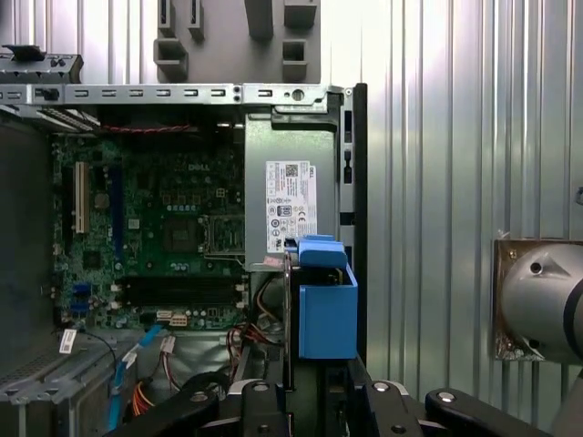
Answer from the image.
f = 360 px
Question: Less than 610 mm between the lens and the spot at [333, 89]? Yes or no?
Answer: Yes.

Question: how far away is the spot at [223, 96] from the camera in this shot
Measure in mm.
Answer: About 289 mm from the camera.

Question: In this picture, how far from the camera is the blue rail at [326, 309], in mm?
Answer: Depth: 120 mm.

Question: How far into the scene is the spot at [138, 165], counting from the camera, in mm?
Answer: 442 mm, roughly.

Question: Quick check: how far is the spot at [138, 165] from the blue rail at [326, 309], in mm?
Answer: I get 392 mm.

Question: Please compare the spot at [337, 208] and the spot at [163, 221] and say which is nearer to the camera.
Answer: That's the spot at [337, 208].

Question: What is the distance between the camera and the spot at [437, 128], in mm?
Answer: About 468 mm.

Question: Tell me the distance from the viewpoint to the spot at [552, 45]. Measure in mm.
Answer: I'd say 471 mm.

